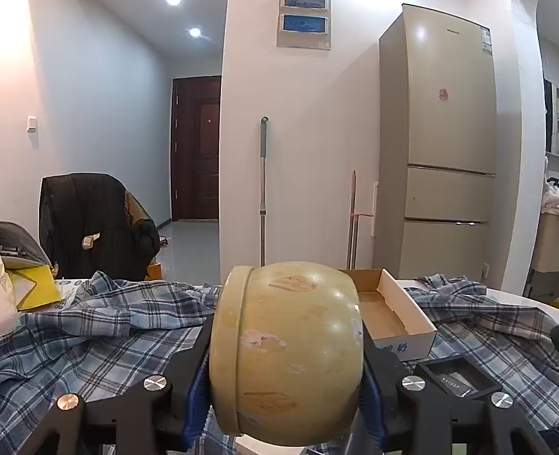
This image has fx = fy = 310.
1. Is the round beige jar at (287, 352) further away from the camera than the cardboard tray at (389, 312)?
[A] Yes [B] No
[B]
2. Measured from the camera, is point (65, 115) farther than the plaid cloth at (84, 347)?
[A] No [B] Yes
[B]
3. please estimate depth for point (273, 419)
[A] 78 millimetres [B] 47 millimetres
[A]
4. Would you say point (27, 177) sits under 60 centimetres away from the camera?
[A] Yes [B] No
[B]
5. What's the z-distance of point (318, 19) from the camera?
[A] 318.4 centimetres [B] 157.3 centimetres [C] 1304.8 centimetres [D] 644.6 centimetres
[B]
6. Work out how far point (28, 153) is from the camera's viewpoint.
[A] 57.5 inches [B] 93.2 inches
[A]
